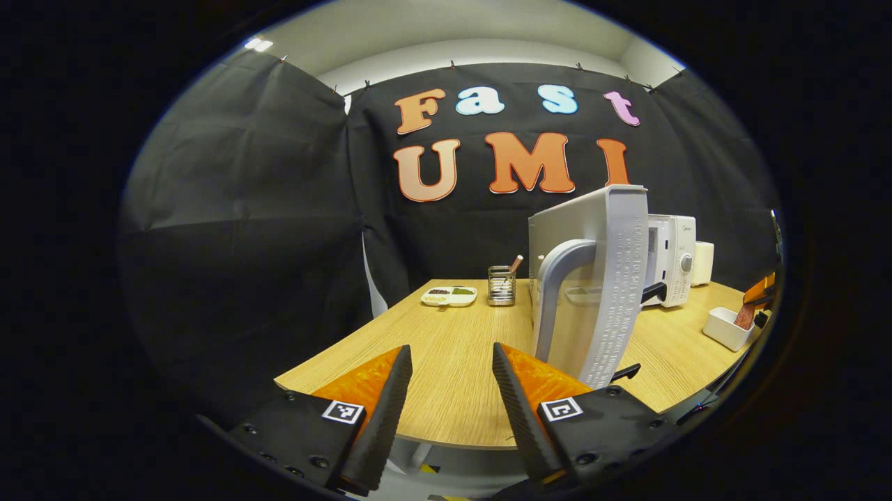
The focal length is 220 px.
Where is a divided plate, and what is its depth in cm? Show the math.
Position in the image: (449, 296)
Edges: (421, 296), (477, 296)
Span in the image = 477 − 421 = 56 px
Actual span ≈ 16.8 cm
Distance = focal length × actual span ÷ span in the image = 220 × 16.8 ÷ 56 = 66.0 cm
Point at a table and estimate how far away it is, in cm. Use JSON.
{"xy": [446, 348], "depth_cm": 37.3}
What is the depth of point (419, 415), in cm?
19.5
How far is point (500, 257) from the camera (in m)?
0.963
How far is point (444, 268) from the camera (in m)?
1.042
